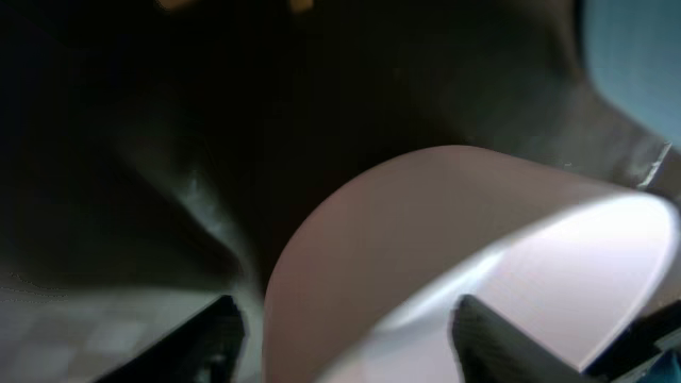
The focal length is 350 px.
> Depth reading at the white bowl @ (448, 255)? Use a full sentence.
Along the camera's viewing axis, the white bowl @ (448, 255) is 5.9 centimetres out.
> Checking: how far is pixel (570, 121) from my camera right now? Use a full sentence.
The distance between the lens and pixel (570, 121) is 12.5 centimetres.
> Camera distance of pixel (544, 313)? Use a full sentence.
In camera coordinates, pixel (544, 313) has a depth of 12.2 centimetres.
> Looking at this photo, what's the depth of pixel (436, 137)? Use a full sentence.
Pixel (436, 137) is at a depth of 10.4 centimetres.
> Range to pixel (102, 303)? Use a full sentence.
From the lens, pixel (102, 303) is about 9.0 centimetres away.
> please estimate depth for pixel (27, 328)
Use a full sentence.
Pixel (27, 328) sits 8.5 centimetres from the camera.
